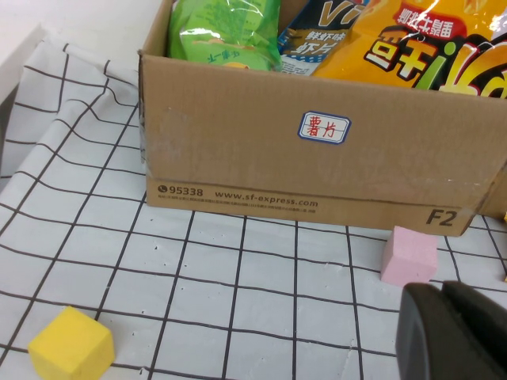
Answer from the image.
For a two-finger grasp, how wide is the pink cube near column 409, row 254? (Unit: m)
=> about 0.047 metres
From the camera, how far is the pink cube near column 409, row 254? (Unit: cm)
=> about 40.7 centimetres
